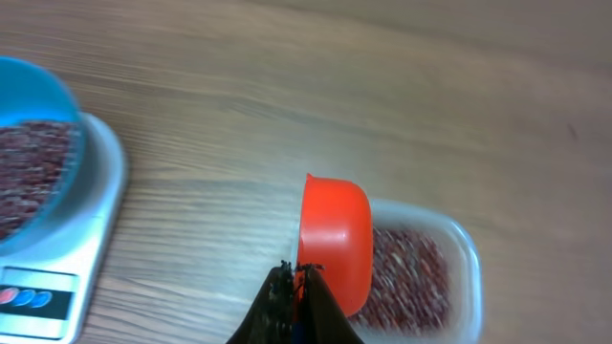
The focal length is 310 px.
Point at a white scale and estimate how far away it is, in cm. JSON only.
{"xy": [50, 264], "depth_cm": 27.9}
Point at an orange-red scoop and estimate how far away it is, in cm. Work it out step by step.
Location: (335, 247)
Endpoints: (299, 243), (372, 249)
Size in the image = sqrt((372 - 299)**2 + (249 - 243)**2) = 73 px
Real size ~ 3.0 cm
Distance from the camera = focal length * real size / size in the image = 310 * 3.0 / 73 = 12.7 cm
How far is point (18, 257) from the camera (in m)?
0.278
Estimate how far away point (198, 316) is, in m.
0.294
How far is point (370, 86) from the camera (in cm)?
38.8
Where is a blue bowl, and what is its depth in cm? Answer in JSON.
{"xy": [36, 99], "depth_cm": 28.6}
